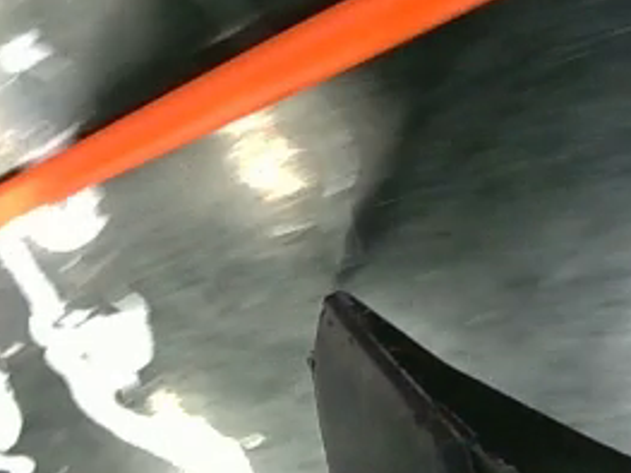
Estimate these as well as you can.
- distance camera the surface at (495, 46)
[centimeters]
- approx. 12.9 centimeters
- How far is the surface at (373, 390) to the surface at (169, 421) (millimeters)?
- approx. 83 millimeters
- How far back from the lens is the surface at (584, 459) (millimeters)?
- approx. 87 millimeters
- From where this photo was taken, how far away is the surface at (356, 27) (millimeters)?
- approx. 124 millimeters
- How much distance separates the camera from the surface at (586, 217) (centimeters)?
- approx. 14.3 centimeters
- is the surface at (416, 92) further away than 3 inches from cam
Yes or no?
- yes
